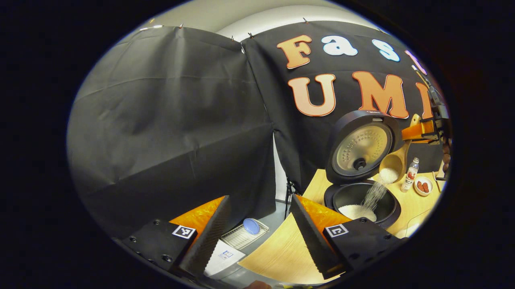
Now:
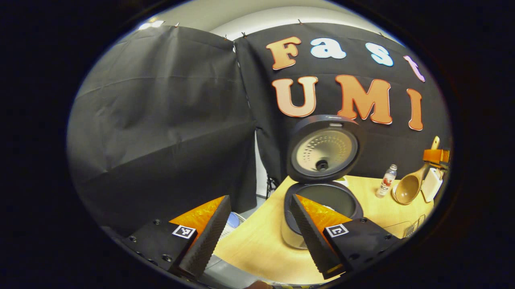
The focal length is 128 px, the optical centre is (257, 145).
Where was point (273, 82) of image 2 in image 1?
[289, 82]
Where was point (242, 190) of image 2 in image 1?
[261, 196]
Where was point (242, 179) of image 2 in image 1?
[262, 184]
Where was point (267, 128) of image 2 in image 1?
[285, 130]
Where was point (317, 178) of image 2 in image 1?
[353, 178]
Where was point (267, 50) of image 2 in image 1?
[278, 49]
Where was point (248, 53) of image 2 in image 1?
[257, 54]
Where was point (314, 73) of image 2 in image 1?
[330, 70]
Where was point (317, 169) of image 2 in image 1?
[355, 168]
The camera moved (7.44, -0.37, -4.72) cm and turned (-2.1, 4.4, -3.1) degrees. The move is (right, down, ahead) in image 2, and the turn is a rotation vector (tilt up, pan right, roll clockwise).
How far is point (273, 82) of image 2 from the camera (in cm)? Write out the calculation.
Same point in image 1: (289, 82)
Lens distortion: too large to triangulate
Estimated depth ≈ 84.7 cm
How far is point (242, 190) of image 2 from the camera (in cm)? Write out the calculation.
Same point in image 1: (261, 196)
Lens distortion: too large to triangulate
Estimated depth ≈ 113.9 cm
